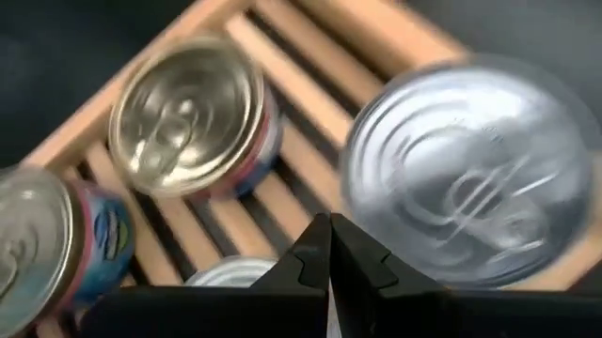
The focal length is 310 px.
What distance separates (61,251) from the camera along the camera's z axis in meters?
0.148

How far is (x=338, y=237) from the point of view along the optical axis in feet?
0.274

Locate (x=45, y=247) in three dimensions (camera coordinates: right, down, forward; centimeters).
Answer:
(-12.9, 3.8, 15.1)

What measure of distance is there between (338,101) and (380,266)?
0.129 metres

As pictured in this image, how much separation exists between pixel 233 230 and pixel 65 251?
0.266ft

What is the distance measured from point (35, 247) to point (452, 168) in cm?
20.1

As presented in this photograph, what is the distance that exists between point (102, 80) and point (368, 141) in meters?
0.218

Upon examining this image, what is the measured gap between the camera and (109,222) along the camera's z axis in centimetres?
17.2

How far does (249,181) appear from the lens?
0.168 meters

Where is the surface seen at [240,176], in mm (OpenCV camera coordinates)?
(-32, 3, 156)

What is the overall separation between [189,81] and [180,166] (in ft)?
0.152

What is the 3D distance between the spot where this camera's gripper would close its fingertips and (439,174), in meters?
0.049

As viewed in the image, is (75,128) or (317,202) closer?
(317,202)

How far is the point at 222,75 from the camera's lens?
15.4 centimetres

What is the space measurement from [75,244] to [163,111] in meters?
0.079

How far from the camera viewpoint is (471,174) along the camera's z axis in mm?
119

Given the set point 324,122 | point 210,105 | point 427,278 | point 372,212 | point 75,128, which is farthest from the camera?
point 75,128

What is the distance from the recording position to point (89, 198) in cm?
16.8

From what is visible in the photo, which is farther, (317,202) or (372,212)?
(317,202)

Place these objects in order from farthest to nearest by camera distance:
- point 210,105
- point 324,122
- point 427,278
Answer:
point 324,122 → point 210,105 → point 427,278

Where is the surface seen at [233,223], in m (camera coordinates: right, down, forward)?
(-0.040, 0.030, 0.172)

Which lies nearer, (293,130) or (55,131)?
(293,130)

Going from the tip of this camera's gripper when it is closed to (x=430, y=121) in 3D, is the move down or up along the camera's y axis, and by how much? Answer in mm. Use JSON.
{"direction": "up", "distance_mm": 40}

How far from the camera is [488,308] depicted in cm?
3.5

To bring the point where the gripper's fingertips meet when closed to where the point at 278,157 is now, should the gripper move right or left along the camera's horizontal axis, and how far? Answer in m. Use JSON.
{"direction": "left", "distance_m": 0.025}

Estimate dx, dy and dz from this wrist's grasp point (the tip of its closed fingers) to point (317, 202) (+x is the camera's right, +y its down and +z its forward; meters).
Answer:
(-0.003, -0.002, 0.057)

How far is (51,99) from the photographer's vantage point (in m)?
0.241
